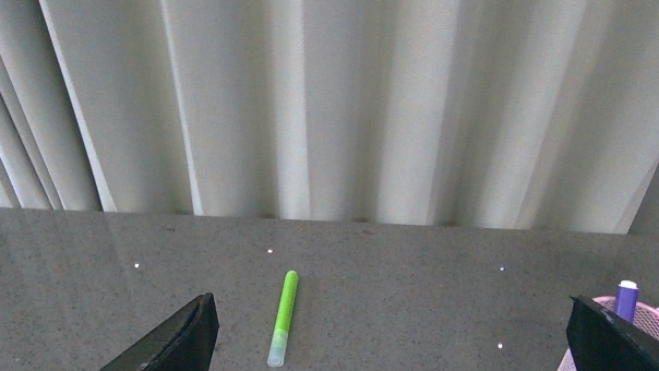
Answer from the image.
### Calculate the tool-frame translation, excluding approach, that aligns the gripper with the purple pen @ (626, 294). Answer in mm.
231 mm right; 171 mm down

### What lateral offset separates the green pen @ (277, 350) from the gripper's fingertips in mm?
80 mm left

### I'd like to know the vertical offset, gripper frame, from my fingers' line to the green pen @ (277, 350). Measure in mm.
261 mm down

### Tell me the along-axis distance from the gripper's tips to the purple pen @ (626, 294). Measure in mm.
213 mm

